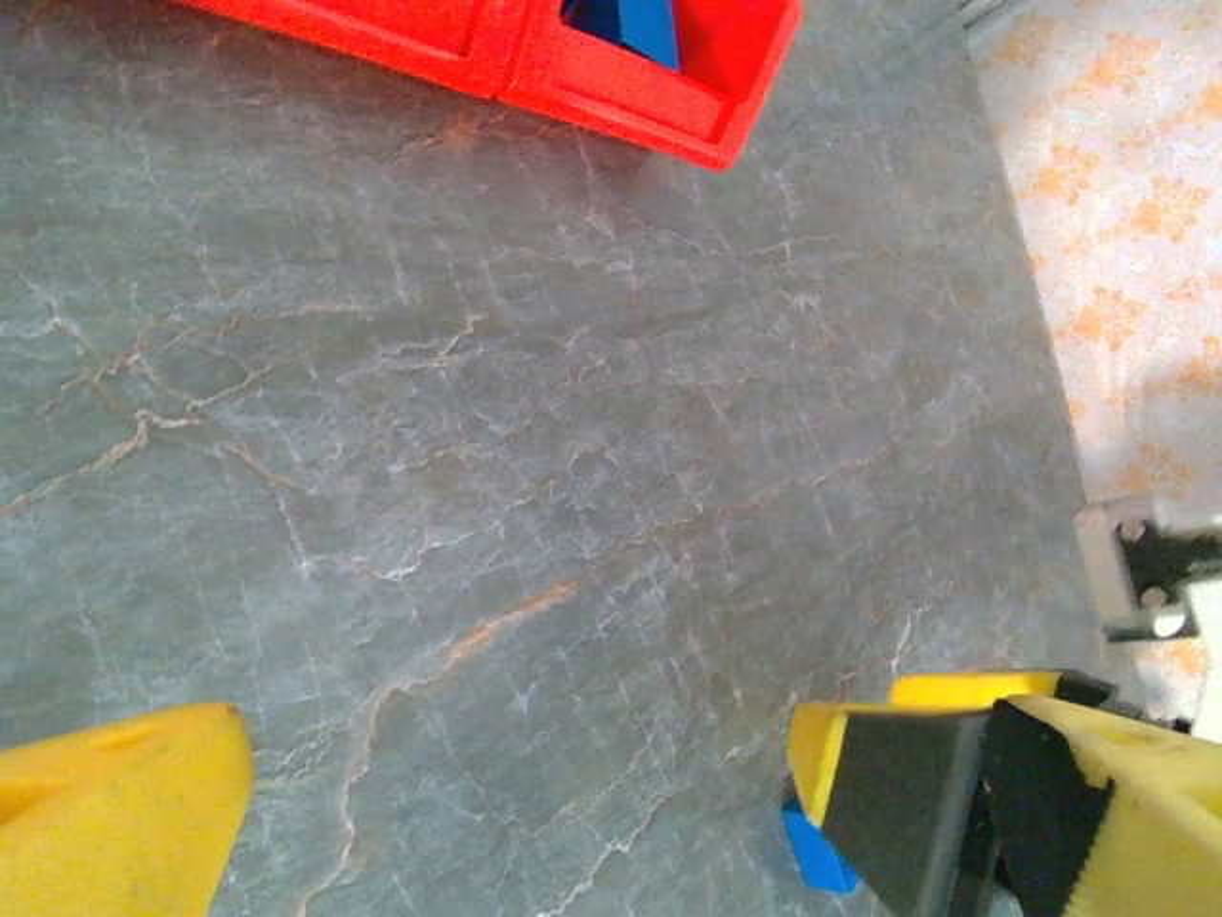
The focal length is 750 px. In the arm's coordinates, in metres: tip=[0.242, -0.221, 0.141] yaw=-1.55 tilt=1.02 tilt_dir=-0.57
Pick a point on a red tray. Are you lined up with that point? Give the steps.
Red tray: pixel (493, 48)
Where the gripper would land if lowered straight down: (269, 731)
Gap right in the picture ≈ 0.026 m
Gap up in the picture ≈ 0.204 m
Picture right, in the arm's axes = (cos(yaw), sin(yaw)) = (cos(-1.55), sin(-1.55)) = (0.021, -1.000)
Picture up, in the arm's axes = (-sin(yaw), cos(yaw)) = (1.000, 0.021)
Move = gap right × picture right + gap up × picture up = 0.026 × (0.021, -1.000) + 0.204 × (1.000, 0.021) = (0.205, -0.022) m
Goal = tip + move = (0.242, -0.221) + (0.205, -0.022) = (0.447, -0.243) m
Distance to move = √(0.205² + (-0.022)²) = 0.206 m
Lined up (within 0.02 m)? 0.206 ≥ 0.02, so no
